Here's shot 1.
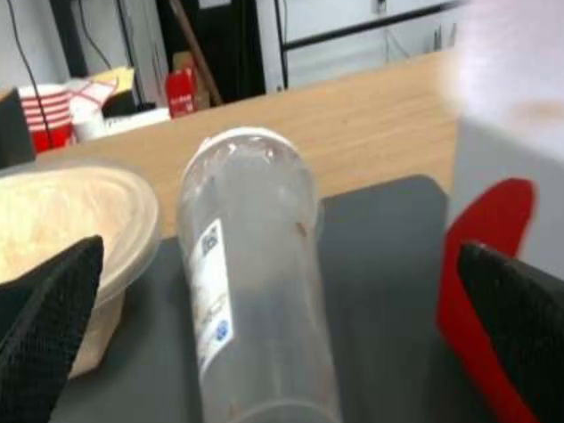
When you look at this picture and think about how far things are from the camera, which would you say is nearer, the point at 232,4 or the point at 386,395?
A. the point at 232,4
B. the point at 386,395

B

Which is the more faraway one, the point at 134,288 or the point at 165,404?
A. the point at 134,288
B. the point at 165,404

A

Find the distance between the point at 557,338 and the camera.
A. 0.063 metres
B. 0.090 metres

B

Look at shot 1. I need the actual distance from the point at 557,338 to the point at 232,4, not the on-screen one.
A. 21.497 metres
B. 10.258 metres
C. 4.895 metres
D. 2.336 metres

D

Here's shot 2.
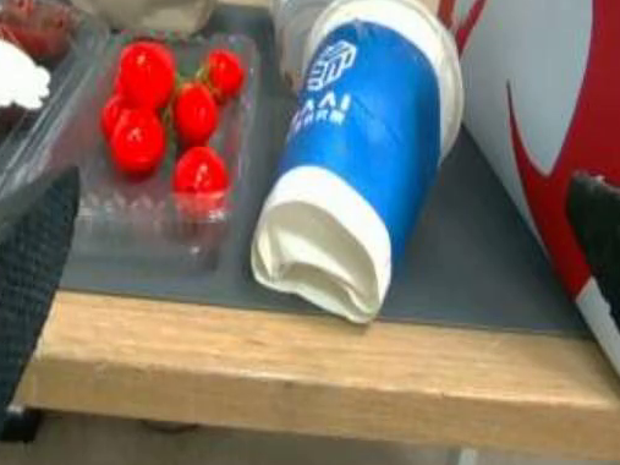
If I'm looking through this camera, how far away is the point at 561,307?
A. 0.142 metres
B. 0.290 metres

B

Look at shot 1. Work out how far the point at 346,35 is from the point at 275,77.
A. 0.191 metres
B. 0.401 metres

B

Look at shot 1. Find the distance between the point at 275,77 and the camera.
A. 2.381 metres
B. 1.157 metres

A

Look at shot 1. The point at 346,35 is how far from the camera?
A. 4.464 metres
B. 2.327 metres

B

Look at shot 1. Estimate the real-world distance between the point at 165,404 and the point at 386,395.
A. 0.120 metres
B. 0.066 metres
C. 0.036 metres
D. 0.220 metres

A

